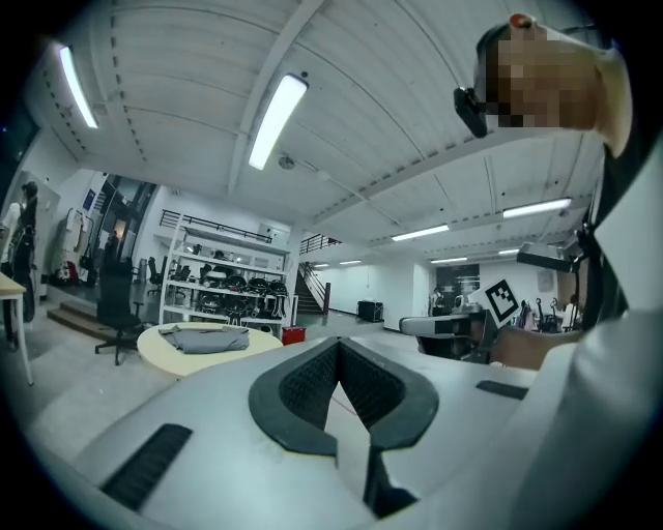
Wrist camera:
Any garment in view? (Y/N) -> Y
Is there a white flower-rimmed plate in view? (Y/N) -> N
